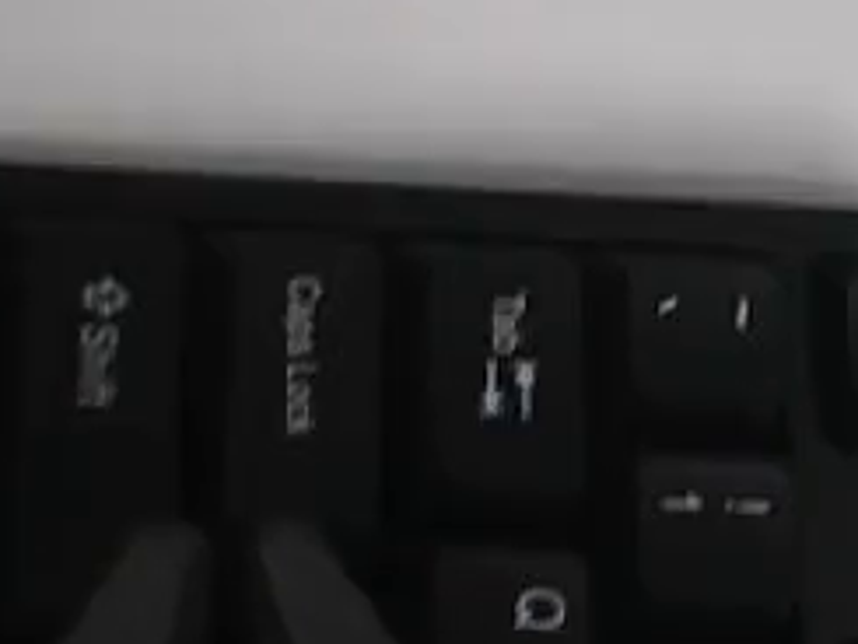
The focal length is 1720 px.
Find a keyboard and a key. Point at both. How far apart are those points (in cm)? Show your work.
Keyboard: pixel (712, 495), depth ≈ 15.8 cm
Key: pixel (299, 418), depth ≈ 15.8 cm
Difference across the image ≈ 3.8 cm
Depth difference = 15.8 - 15.8 = 0.0 cm
Distance = √(difference across the image² + depth difference²) = √(3.8² + 0.0²) = 3.8 cm
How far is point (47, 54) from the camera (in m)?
0.187
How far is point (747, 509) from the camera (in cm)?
15.7
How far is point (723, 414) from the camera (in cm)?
16.0
